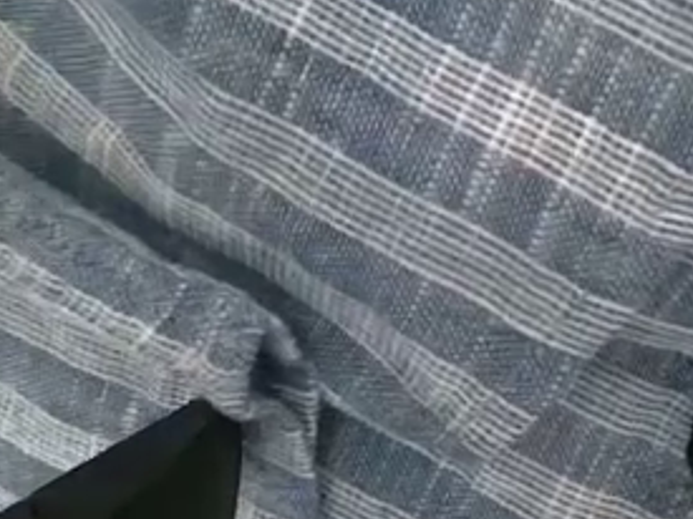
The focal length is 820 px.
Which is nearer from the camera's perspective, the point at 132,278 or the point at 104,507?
the point at 104,507

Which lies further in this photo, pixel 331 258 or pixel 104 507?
pixel 331 258

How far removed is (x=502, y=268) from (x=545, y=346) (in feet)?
0.036

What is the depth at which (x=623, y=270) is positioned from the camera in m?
0.088

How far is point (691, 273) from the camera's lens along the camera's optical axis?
90 millimetres

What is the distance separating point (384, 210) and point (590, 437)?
0.040m

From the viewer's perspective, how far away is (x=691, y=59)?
0.082 meters

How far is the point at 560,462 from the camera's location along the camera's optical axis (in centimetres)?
10.3

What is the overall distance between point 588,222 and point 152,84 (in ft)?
0.181

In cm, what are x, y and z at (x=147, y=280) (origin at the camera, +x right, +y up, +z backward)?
(-2.6, -0.3, -10.9)

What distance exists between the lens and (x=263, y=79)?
0.095 meters

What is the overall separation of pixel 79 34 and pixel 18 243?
29 millimetres

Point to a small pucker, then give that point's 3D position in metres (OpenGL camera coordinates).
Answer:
(270,379), at (-0.010, -0.016, -0.108)

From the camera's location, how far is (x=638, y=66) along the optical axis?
0.083 metres

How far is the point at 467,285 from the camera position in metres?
0.095

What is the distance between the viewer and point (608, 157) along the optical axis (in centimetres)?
8.6

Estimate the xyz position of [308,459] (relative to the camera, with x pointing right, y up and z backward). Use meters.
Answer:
(-0.005, -0.027, -0.110)
